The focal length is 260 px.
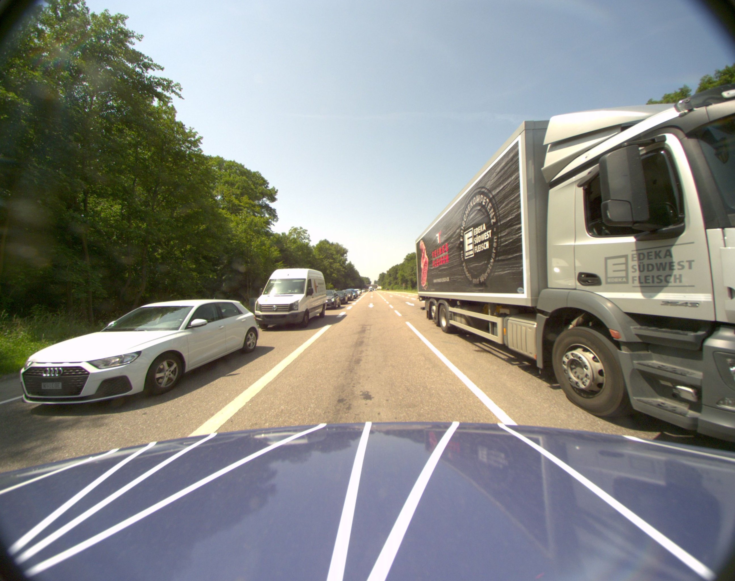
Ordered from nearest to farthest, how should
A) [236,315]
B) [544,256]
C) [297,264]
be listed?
[544,256] → [236,315] → [297,264]

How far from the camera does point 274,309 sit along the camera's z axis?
32.4ft

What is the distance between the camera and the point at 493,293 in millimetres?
4732

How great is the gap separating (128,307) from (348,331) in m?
16.6

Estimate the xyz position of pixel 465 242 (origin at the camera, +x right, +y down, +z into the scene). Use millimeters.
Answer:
(2238, -1175, 5997)

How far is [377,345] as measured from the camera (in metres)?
7.58

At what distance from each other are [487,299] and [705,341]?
10.5 feet

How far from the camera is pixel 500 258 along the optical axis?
447cm

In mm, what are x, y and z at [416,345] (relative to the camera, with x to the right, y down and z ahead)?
(1368, 1484, 7359)

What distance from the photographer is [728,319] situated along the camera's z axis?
6.08ft

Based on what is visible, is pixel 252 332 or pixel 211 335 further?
pixel 252 332

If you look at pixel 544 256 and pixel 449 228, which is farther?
pixel 449 228

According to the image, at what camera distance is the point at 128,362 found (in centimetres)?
359

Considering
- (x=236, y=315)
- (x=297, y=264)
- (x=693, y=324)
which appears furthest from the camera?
(x=297, y=264)

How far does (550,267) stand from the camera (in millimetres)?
3644

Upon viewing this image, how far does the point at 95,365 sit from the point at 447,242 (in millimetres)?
7589

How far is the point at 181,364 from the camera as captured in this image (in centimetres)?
435

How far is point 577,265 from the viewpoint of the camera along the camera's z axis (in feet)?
9.93

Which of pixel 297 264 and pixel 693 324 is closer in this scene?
pixel 693 324

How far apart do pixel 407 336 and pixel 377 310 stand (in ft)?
32.4

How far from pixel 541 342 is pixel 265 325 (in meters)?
8.82

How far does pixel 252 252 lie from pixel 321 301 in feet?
76.4

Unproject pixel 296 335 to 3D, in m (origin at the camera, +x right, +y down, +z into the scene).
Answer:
(-2.73, 1.58, 9.73)
